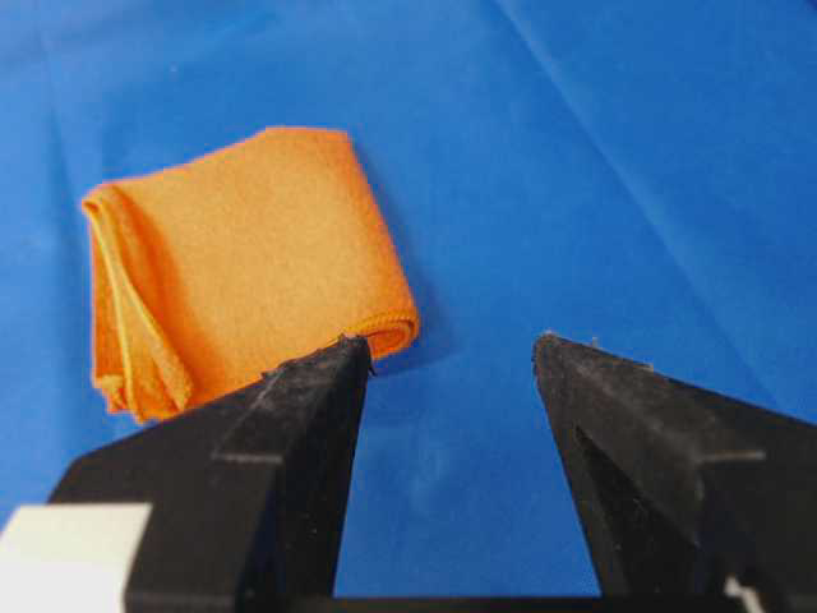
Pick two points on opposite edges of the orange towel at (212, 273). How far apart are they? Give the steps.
True size: about 13.7 cm
Endpoints: (93, 307), (386, 225)
Size in pixels = sqrt((386 - 93)^2 + (307 - 225)^2) = 304 px
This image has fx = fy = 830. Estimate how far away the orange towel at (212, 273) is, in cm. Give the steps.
Depth = focal length * true size / size in pixels = 830 * 13.7 / 304 = 37.4 cm
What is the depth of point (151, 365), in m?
0.34
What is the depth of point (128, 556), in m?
0.08
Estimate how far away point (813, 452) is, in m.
0.09
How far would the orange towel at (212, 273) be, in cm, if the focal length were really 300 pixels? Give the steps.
Depth = focal length * true size / size in pixels = 300 * 13.7 / 304 = 13.5 cm
